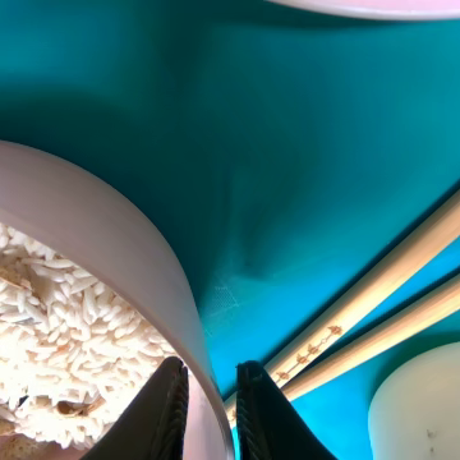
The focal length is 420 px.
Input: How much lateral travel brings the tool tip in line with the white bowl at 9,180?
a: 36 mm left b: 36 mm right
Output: a
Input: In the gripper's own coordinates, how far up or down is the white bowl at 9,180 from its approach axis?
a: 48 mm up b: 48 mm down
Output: a
